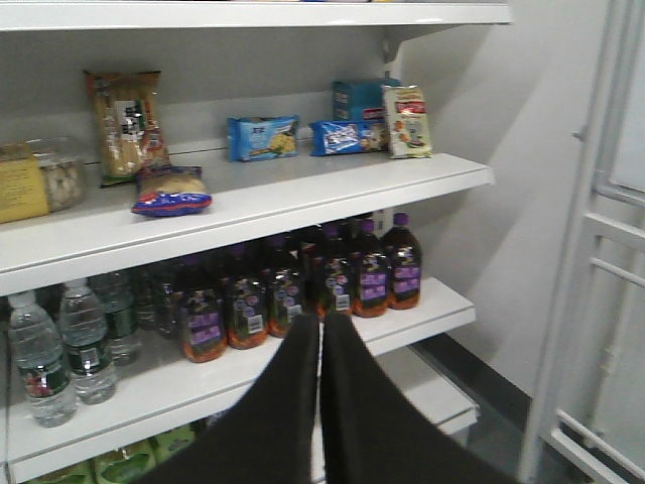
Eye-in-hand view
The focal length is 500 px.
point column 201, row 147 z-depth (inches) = 41
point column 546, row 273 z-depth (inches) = 45
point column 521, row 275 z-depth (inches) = 47
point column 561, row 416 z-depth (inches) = 31
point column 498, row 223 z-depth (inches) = 48
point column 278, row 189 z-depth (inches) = 34
